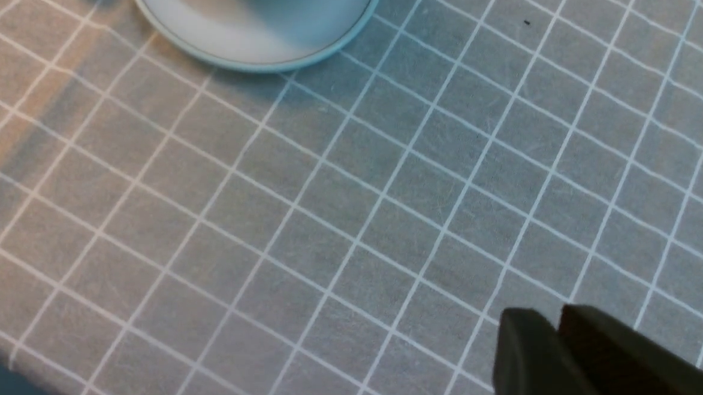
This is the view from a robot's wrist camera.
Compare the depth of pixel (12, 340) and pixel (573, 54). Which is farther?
pixel (573, 54)
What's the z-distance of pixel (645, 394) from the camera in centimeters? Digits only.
8.2
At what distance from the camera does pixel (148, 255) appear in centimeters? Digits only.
34.7
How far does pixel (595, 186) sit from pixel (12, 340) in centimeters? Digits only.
39.8
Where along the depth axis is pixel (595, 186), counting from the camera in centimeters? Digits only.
39.8
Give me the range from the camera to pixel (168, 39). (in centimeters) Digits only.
36.8
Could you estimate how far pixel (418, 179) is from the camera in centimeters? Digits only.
38.3
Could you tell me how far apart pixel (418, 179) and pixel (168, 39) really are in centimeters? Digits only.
19.5
